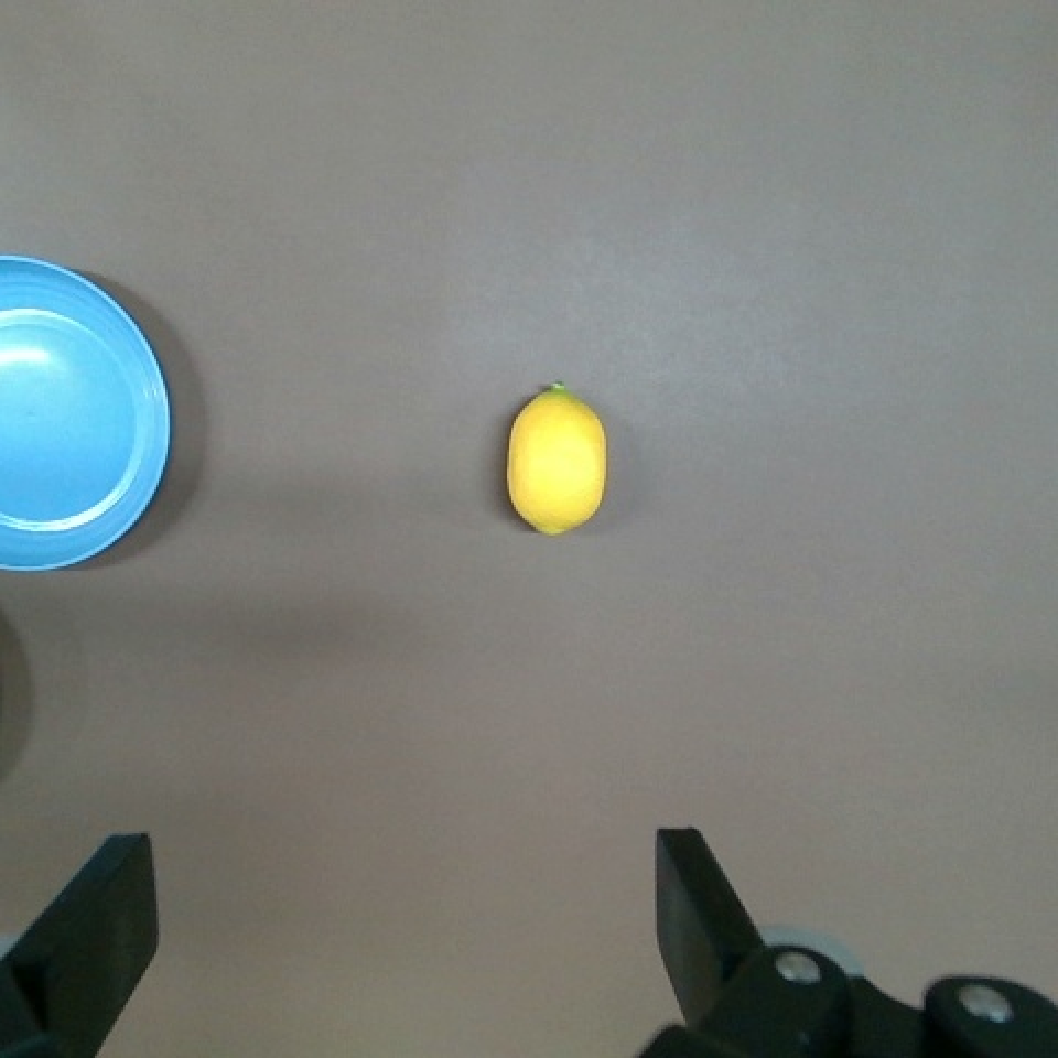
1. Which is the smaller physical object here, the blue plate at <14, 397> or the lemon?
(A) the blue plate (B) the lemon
(B)
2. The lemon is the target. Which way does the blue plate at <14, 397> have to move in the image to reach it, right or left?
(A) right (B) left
(A)
